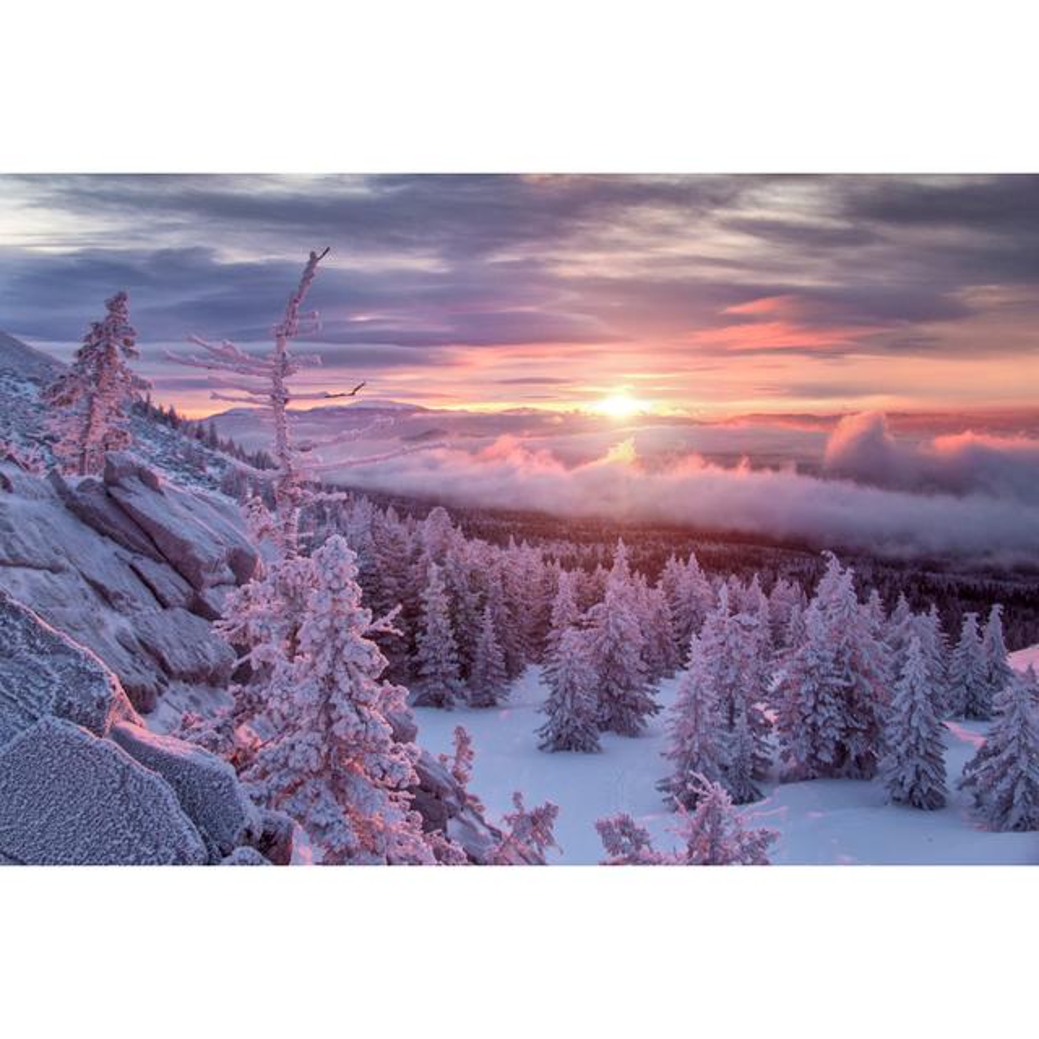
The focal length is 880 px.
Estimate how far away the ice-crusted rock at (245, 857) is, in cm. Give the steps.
Endpoints: (219, 862), (271, 862)
Actual span ≈ 37.8 cm
Span in the image = 271 - 219 = 52 px
Depth = focal length · actual span / span in the image = 880 · 37.8 / 52 = 639.7 cm
